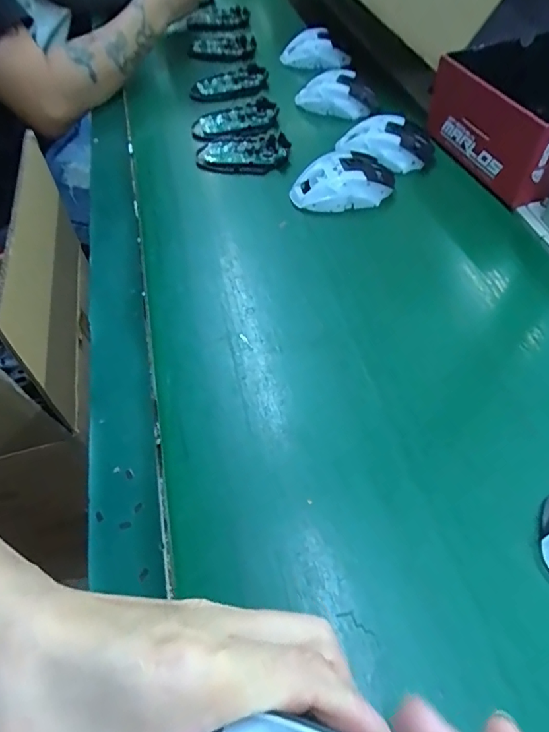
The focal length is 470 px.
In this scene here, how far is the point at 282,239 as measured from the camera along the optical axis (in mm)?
487

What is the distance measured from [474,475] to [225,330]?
23.3 centimetres

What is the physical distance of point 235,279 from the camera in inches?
18.28

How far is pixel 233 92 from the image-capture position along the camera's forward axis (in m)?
0.673

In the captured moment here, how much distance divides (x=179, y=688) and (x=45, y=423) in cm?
41.0

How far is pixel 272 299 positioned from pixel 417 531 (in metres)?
0.242

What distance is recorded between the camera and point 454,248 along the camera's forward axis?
555 mm

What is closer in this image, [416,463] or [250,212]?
[416,463]

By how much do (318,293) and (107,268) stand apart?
21.0 centimetres

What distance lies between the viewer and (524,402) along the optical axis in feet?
1.489

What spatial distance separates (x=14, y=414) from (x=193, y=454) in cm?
21.1

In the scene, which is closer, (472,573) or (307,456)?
(472,573)

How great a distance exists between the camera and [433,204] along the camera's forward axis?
0.557 metres

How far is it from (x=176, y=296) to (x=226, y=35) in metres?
0.550

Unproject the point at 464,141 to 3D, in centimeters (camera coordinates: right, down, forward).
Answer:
(21.9, -25.8, 54.2)

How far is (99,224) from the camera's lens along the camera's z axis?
0.517m

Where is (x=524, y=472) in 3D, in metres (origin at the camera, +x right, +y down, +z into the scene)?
(0.192, 0.082, 0.361)

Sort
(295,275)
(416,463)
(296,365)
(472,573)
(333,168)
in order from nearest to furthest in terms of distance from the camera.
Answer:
(472,573), (416,463), (296,365), (295,275), (333,168)

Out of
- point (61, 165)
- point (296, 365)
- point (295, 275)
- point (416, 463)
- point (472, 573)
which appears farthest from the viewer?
point (61, 165)

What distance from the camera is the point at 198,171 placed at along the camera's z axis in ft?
1.895

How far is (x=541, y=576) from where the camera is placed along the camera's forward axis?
0.297 m

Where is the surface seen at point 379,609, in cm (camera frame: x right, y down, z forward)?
(6.4, 14.8, 28.8)

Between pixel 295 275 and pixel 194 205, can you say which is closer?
pixel 295 275
